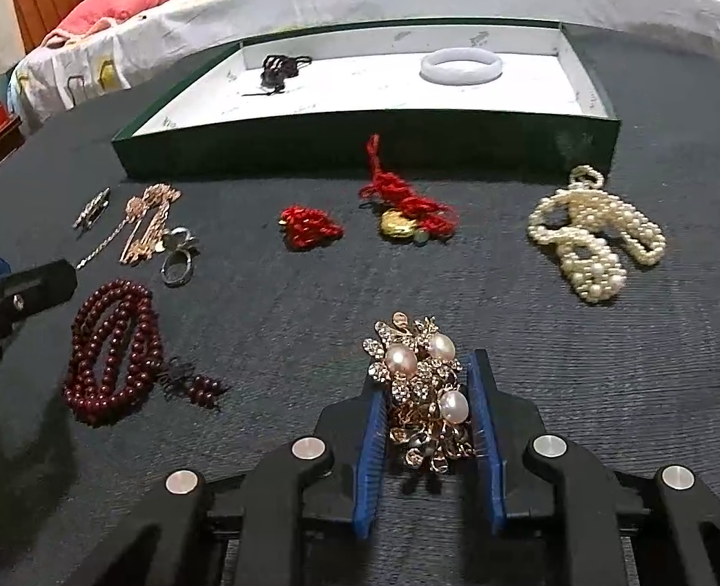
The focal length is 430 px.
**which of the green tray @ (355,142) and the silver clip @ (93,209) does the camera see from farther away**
the silver clip

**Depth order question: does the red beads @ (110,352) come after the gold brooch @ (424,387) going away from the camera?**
yes

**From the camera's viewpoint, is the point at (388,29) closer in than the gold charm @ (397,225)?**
no

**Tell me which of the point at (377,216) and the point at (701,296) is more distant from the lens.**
the point at (377,216)

